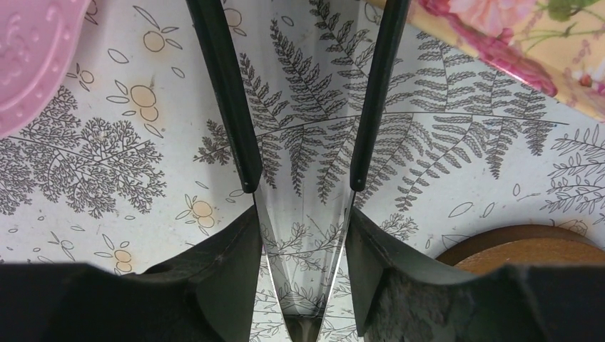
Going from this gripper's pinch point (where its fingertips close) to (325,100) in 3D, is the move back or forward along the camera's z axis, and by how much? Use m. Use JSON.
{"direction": "back", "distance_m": 0.018}

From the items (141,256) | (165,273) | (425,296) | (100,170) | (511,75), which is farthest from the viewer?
(141,256)

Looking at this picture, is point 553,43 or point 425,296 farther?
point 553,43

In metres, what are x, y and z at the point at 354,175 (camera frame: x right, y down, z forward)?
(0.021, 0.000, 0.132)

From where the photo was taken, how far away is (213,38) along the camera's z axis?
0.096 meters

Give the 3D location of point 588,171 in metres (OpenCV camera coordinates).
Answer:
(0.128, -0.001, 0.138)

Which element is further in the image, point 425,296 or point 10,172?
point 10,172

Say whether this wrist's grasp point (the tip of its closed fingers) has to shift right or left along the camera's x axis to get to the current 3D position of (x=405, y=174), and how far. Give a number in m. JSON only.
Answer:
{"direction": "right", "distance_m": 0.047}

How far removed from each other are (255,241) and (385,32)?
3.49 inches

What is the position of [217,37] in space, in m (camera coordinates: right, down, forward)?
(-0.028, -0.043, 0.096)

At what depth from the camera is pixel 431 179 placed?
0.144m

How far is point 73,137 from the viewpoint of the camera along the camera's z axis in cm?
14.4

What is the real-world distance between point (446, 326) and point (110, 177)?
0.160m

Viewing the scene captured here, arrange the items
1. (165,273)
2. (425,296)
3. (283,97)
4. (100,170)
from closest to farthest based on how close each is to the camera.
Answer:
(425,296), (165,273), (283,97), (100,170)

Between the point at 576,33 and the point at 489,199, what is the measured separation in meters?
0.073

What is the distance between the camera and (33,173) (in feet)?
0.506

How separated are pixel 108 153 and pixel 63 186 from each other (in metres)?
0.034

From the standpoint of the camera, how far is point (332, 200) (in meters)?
0.152

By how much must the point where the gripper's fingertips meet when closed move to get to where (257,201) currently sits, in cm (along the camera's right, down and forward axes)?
(-2.3, -0.5, 0.5)

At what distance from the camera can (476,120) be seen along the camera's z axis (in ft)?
0.430

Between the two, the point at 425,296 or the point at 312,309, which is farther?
the point at 312,309

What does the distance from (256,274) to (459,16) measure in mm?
126

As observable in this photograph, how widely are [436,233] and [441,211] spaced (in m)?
0.013

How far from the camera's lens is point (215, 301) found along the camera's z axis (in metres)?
0.071

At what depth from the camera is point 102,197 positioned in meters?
0.158

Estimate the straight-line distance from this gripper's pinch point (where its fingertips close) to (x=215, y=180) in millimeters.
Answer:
45

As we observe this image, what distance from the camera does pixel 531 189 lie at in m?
0.143
